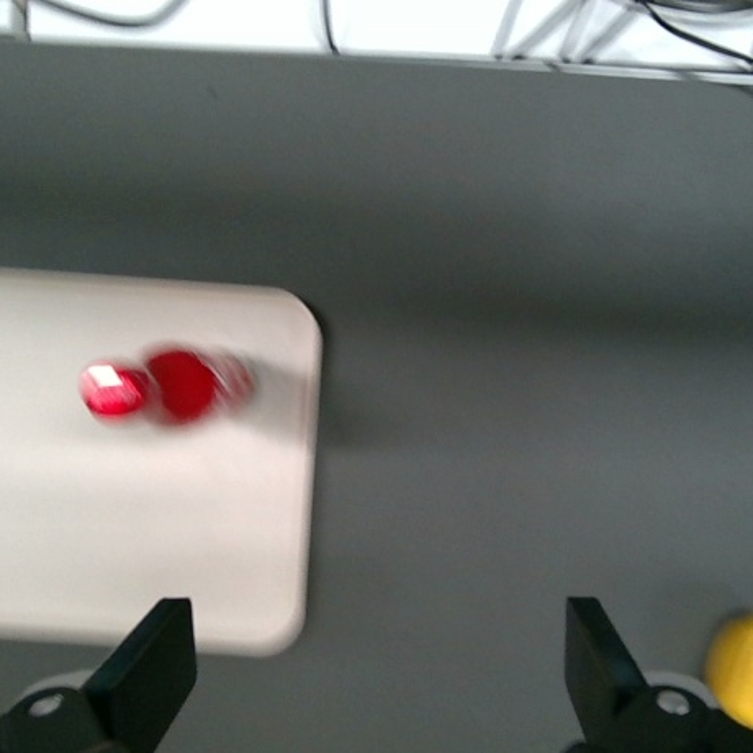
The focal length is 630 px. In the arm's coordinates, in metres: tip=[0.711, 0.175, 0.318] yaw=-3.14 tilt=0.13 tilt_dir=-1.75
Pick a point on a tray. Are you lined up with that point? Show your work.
Tray: at (45, 524)
Spot straight below the gripper: (392, 463)
Error right in the image ≈ -0.262 m
Error up in the image ≈ -0.042 m
Image right, in the arm's axes = (cos(yaw), sin(yaw)) = (cos(-3.14), sin(-3.14)) = (-1.000, -0.002)
Image up, in the arm's axes = (-sin(yaw), cos(yaw)) = (0.002, -1.000)
Move = error right * image right + error up * image up = -0.262 * (-1.000, -0.002) + (-0.042) * (0.002, -1.000) = (0.262, 0.043) m
Target = tip + move = (0.711, 0.175) + (0.262, 0.043) = (0.973, 0.218) m
Length of the move = sqrt(0.262^2 + 0.043^2) = 0.266 m
Lined up (within 0.02 m)? 0.266 >= 0.02, so no
